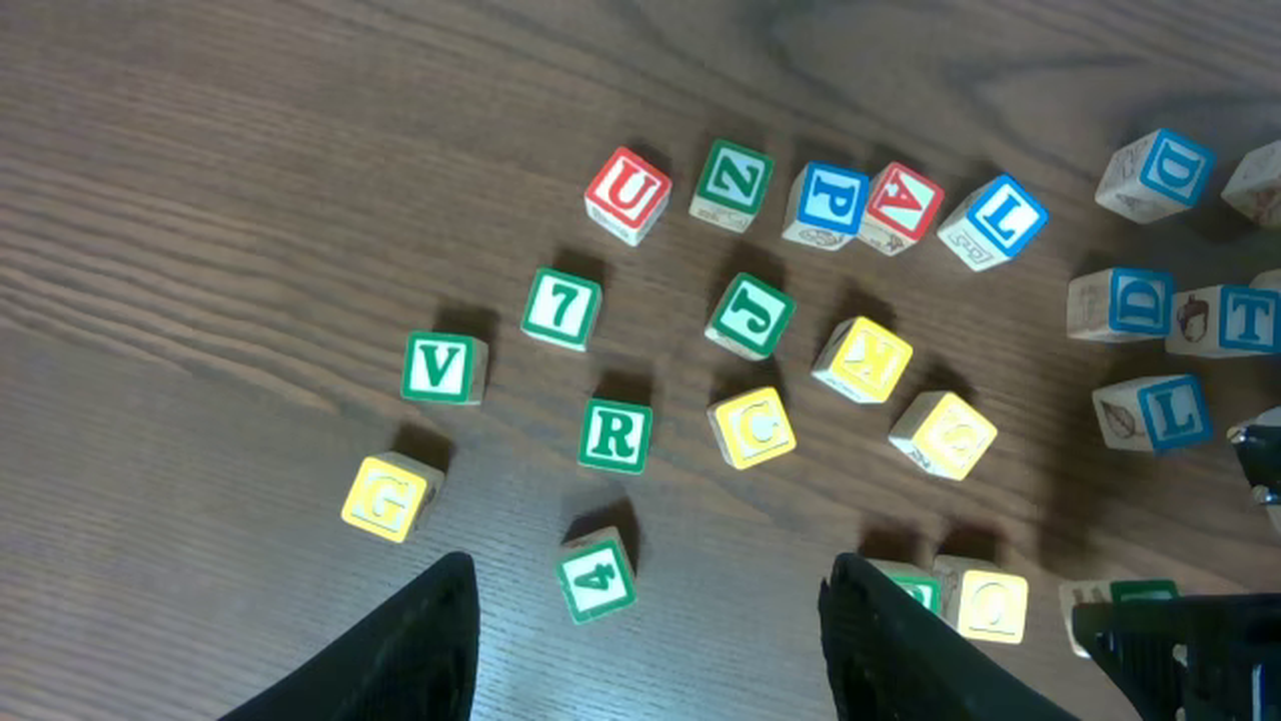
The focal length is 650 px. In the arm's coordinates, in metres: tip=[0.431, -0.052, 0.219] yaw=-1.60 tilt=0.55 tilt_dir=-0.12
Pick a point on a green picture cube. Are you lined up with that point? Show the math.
Green picture cube: pixel (611, 443)
Going straight down, the gripper lands at: (617, 473)
Offset right in the image ≈ -0.002 m
Offset up in the image ≈ 0.016 m
Image right, in the arm's axes = (cos(yaw), sin(yaw)) = (cos(-1.60), sin(-1.60)) = (-0.029, -1.000)
Image up, in the arm's axes = (-sin(yaw), cos(yaw)) = (1.000, -0.029)
Move = offset right · image right + offset up · image up = -0.002 · (-0.029, -1.000) + 0.016 · (1.000, -0.029) = (0.016, 0.002) m
Target = tip + move = (0.431, -0.052) + (0.016, 0.002) = (0.447, -0.050) m
Distance to move = √(0.016² + 0.002²) = 0.016 m
Lined up (within 0.02 m)? 0.016 < 0.02, so yes
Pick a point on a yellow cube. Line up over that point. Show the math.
Yellow cube: pixel (749, 417)
Going straight down, the gripper lands at: (617, 473)
Offset right in the image ≈ 0.059 m
Offset up in the image ≈ 0.028 m
Image right, in the arm's axes = (cos(yaw), sin(yaw)) = (cos(-1.60), sin(-1.60)) = (-0.029, -1.000)
Image up, in the arm's axes = (-sin(yaw), cos(yaw)) = (1.000, -0.029)
Move = offset right · image right + offset up · image up = 0.059 · (-0.029, -1.000) + 0.028 · (1.000, -0.029) = (0.026, -0.060) m
Target = tip + move = (0.431, -0.052) + (0.026, -0.060) = (0.457, -0.112) m
Distance to move = √(0.026² + (-0.060)²) = 0.065 m
Lined up to begin with (within 0.02 m)? 0.065 ≥ 0.02, so no
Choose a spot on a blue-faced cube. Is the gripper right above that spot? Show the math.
Blue-faced cube: pixel (989, 229)
Going straight down, the gripper lands at: (617, 473)
Offset right in the image ≈ 0.172 m
Offset up in the image ≈ 0.115 m
Image right, in the arm's axes = (cos(yaw), sin(yaw)) = (cos(-1.60), sin(-1.60)) = (-0.029, -1.000)
Image up, in the arm's axes = (-sin(yaw), cos(yaw)) = (1.000, -0.029)
Move = offset right · image right + offset up · image up = 0.172 · (-0.029, -1.000) + 0.115 · (1.000, -0.029) = (0.110, -0.175) m
Target = tip + move = (0.431, -0.052) + (0.110, -0.175) = (0.541, -0.227) m
Distance to move = √(0.110² + (-0.175)²) = 0.207 m
Lined up (within 0.02 m)? 0.207 ≥ 0.02, so no
